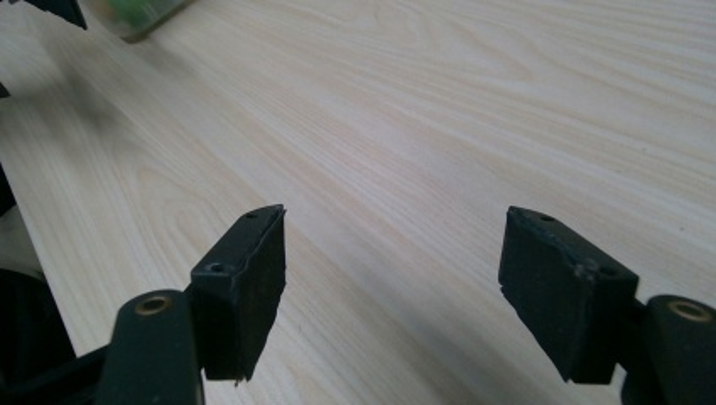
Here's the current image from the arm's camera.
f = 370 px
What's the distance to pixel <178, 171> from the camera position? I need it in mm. The camera is 210 mm from pixel <178, 171>.
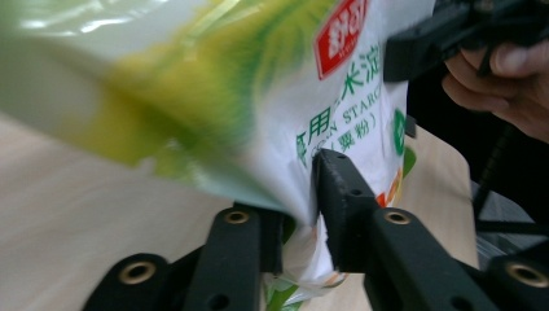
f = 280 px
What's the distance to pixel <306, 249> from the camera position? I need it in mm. The camera is 94 mm from pixel <306, 249>.
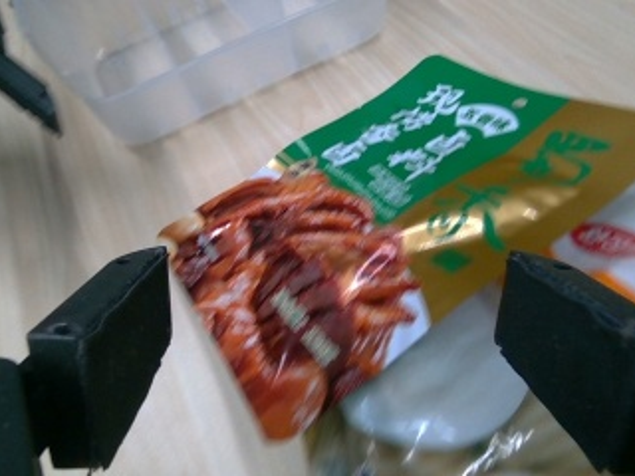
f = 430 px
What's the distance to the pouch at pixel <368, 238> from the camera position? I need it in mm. The camera is 205 mm from the pouch at pixel <368, 238>.
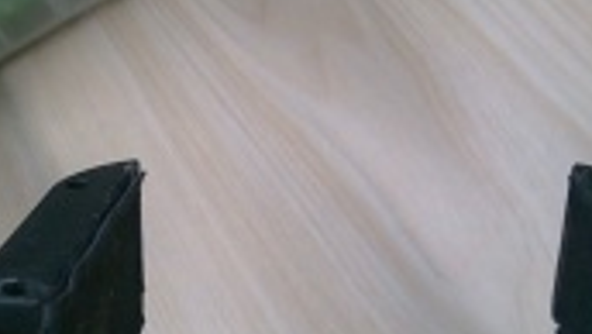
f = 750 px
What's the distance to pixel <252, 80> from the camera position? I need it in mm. The camera is 251 mm from pixel <252, 80>.
